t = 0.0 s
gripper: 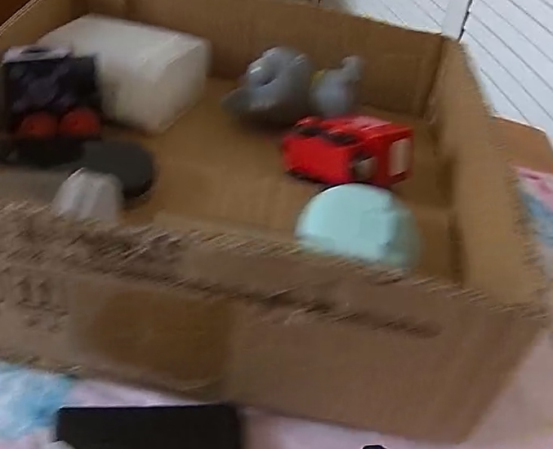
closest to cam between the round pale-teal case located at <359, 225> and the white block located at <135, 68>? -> the round pale-teal case
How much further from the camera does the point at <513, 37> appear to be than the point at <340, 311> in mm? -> roughly 451 mm
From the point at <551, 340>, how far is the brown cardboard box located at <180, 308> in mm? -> roughly 190 mm
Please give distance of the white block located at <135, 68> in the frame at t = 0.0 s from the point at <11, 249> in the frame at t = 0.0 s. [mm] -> roughly 153 mm
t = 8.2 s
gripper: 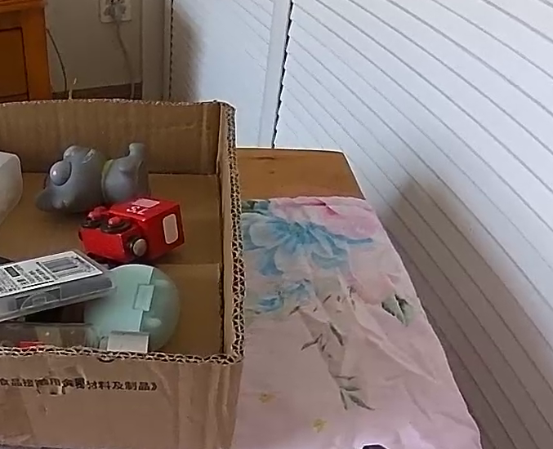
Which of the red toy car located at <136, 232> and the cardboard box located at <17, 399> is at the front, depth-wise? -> the cardboard box
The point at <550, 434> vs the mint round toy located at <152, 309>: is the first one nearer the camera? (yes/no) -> no
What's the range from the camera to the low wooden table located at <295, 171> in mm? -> roughly 509 mm
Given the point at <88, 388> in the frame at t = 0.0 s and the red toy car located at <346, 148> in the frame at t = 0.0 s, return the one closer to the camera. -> the point at <88, 388> in the frame at t = 0.0 s
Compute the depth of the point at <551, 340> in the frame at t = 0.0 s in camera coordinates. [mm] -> roughly 273 mm
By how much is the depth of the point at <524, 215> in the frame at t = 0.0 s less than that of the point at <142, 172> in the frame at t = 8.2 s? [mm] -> 188 mm
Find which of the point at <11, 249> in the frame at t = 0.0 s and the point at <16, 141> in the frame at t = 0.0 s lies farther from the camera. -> the point at <16, 141> in the frame at t = 0.0 s
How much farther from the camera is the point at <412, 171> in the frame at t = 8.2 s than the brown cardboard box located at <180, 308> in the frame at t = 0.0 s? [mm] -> 413 mm
